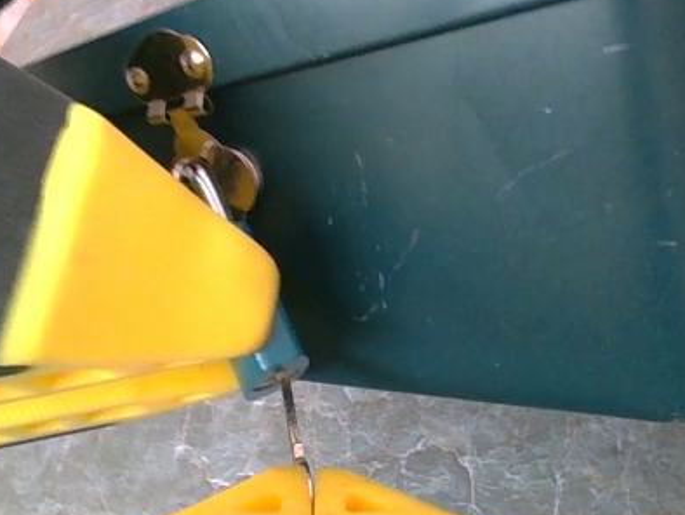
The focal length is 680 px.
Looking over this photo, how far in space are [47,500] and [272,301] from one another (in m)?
0.24

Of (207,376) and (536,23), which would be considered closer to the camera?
(536,23)

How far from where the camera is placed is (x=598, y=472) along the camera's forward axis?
0.18 meters

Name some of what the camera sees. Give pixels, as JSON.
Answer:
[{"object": "thin silvery key", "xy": [292, 420]}]

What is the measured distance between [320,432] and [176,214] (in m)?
0.15

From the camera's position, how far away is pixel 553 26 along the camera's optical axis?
0.08 meters

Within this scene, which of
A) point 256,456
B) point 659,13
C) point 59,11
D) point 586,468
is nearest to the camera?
point 659,13

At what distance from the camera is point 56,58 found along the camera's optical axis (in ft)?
0.44

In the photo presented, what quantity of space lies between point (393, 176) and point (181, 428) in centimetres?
19.8

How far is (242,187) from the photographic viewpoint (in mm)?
114

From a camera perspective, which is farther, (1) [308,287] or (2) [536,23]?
(1) [308,287]

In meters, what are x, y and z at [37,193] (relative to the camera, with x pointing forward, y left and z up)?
(0.081, 0.037, 0.008)

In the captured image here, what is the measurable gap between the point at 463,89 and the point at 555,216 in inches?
0.80

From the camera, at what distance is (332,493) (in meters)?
0.08

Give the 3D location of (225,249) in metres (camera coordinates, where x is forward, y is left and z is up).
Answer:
(0.098, 0.017, 0.001)

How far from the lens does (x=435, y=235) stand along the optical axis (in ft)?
0.33

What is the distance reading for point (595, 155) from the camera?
0.08 meters

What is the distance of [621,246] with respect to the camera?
0.09 meters
